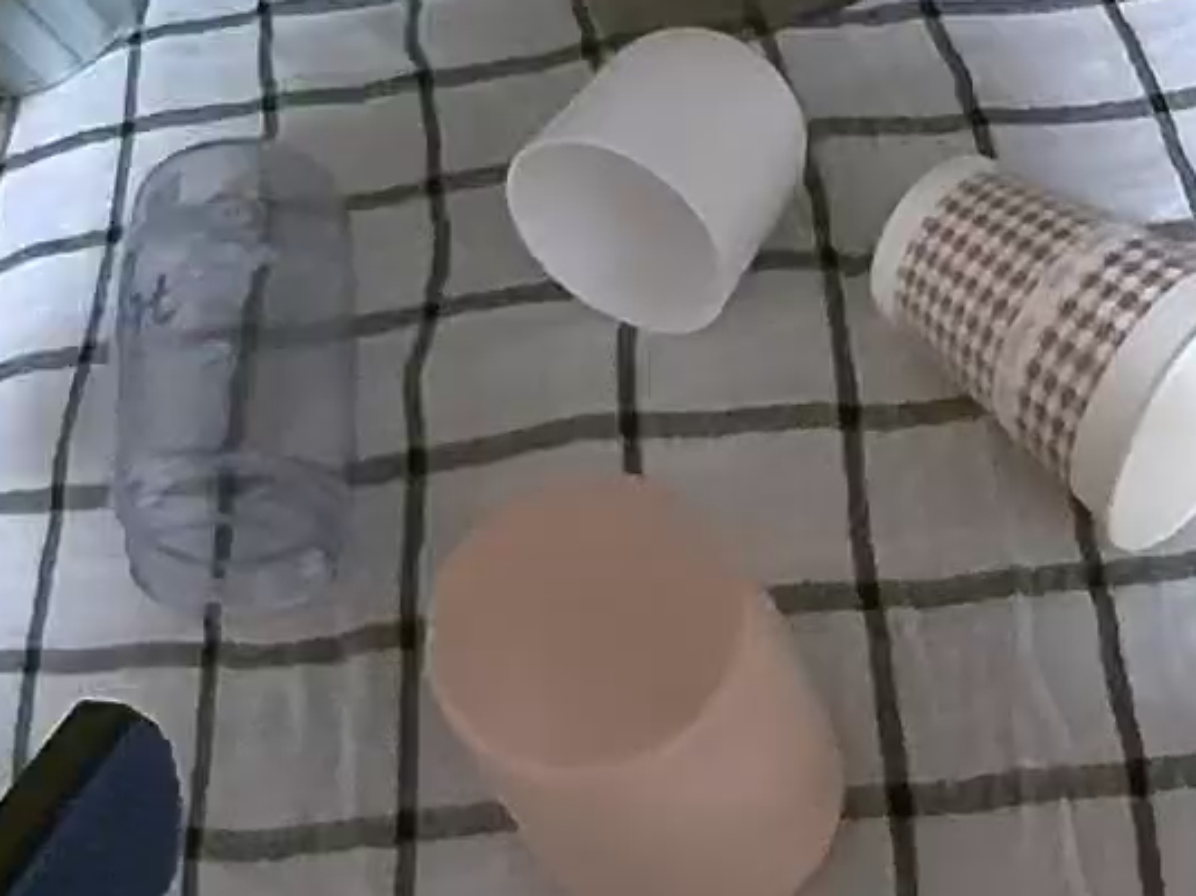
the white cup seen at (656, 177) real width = 6 cm
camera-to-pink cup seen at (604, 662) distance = 22 cm
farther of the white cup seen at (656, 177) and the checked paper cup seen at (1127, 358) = the white cup
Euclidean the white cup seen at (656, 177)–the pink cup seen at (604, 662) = 15 cm
